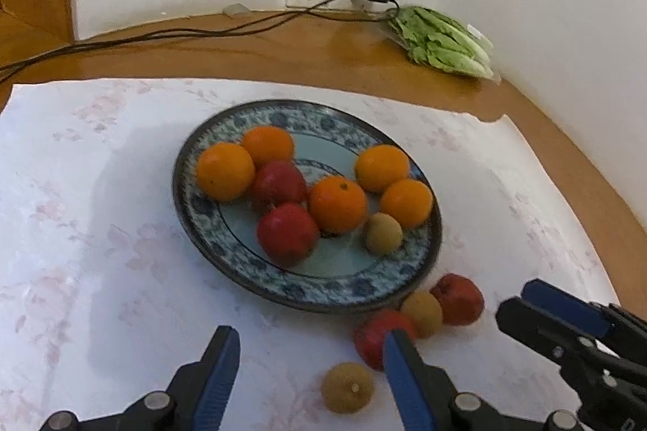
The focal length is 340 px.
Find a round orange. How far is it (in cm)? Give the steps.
Location: (226, 171)
Edges: (195, 172), (254, 172)
Apparent size = 254 - 195 = 59 px
Real size: about 3.3 cm
Distance = focal length * real size / apparent size = 340 * 3.3 / 59 = 19.0 cm
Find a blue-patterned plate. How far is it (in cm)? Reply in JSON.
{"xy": [340, 279], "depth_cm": 19.2}
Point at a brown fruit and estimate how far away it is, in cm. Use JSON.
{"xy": [346, 388], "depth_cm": 14.3}
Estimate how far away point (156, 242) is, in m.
0.180
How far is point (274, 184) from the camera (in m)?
0.187
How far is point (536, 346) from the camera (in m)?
0.128
